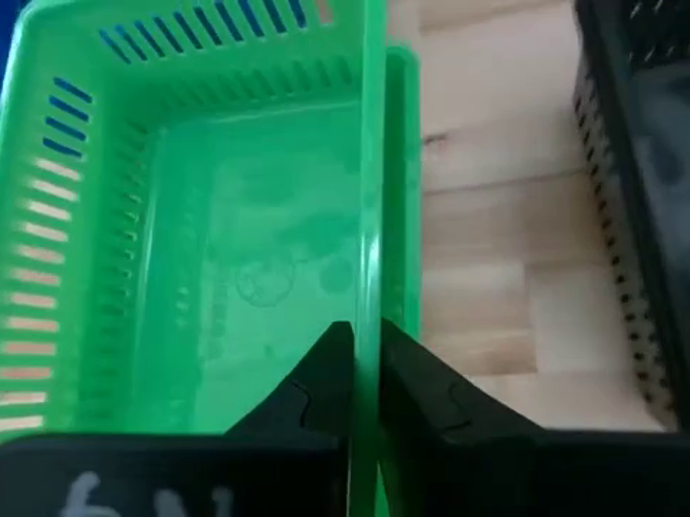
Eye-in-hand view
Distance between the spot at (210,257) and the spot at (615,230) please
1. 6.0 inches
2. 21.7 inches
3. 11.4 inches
1
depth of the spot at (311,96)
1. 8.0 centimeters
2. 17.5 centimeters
2
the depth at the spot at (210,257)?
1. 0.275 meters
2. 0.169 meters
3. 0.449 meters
2
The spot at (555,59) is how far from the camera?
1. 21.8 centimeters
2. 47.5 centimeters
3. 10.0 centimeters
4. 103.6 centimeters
1
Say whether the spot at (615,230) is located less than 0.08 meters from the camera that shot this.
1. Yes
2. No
2
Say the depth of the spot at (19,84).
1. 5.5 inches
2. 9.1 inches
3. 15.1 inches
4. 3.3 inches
1
